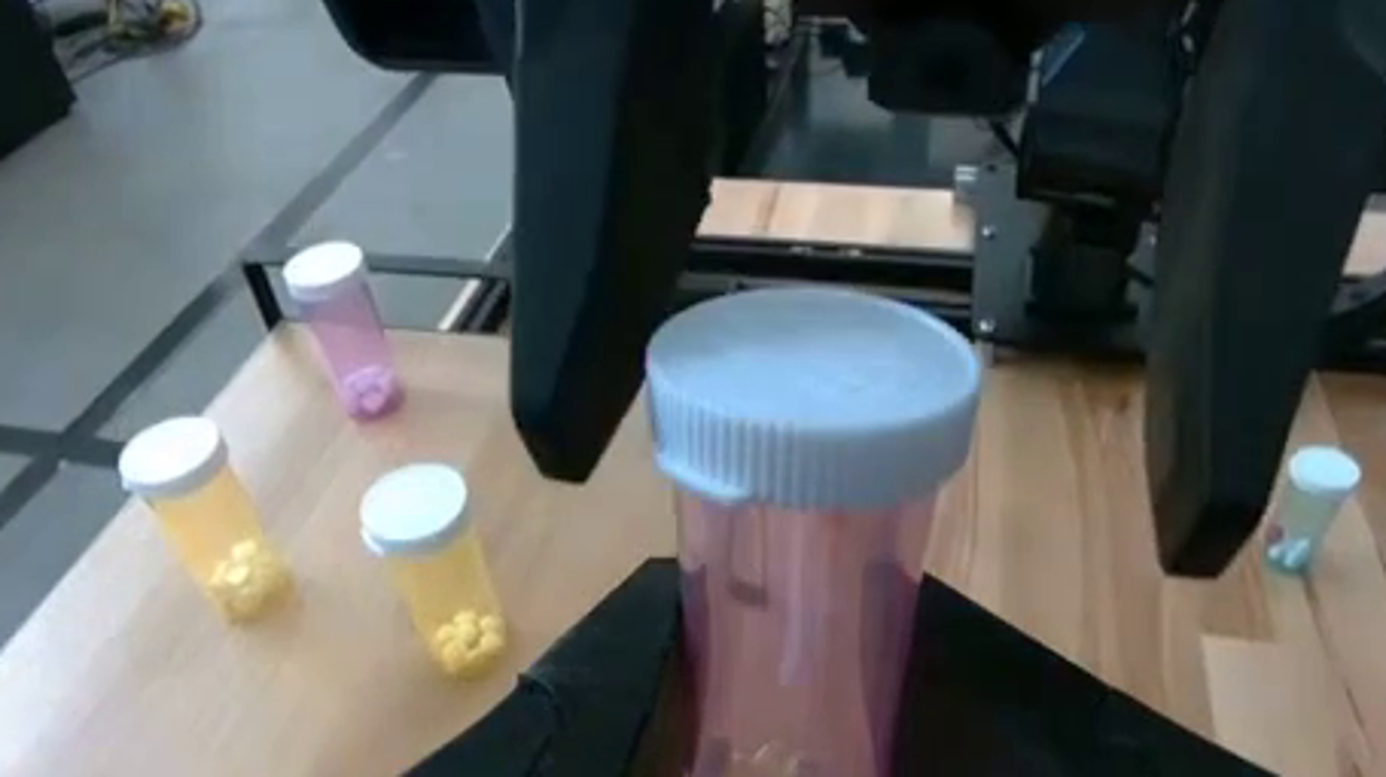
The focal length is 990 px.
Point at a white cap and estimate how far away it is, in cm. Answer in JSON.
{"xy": [811, 382], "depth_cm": 7.5}
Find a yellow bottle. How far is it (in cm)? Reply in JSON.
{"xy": [175, 473], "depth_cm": 26.2}
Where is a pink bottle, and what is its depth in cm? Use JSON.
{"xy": [324, 278], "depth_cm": 32.7}
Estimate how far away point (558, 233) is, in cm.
9.2
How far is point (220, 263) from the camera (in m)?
2.293
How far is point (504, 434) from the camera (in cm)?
35.0
